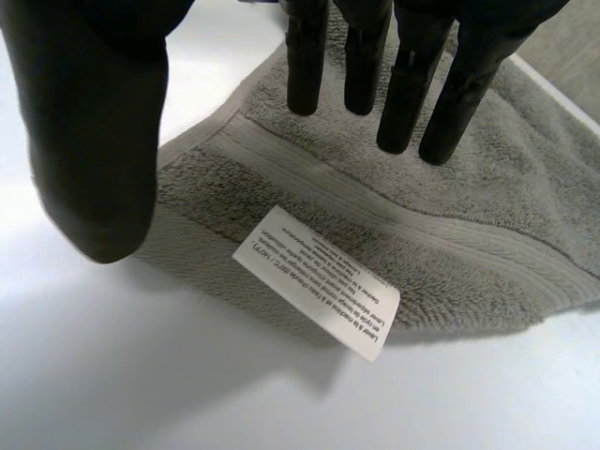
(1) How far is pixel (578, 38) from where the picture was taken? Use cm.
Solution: ~61.8 centimeters
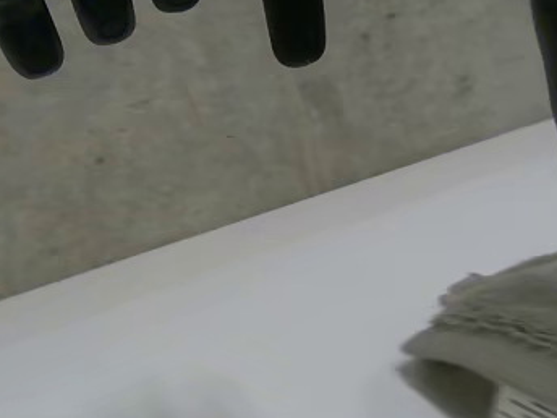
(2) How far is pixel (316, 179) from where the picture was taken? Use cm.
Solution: ~69.5 centimeters
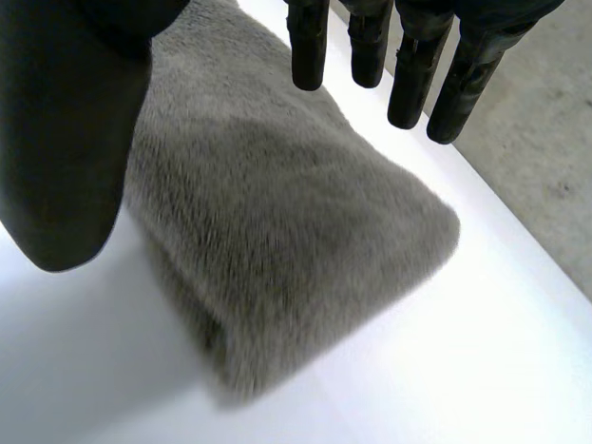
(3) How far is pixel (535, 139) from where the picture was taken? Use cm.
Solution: ~55.9 centimeters
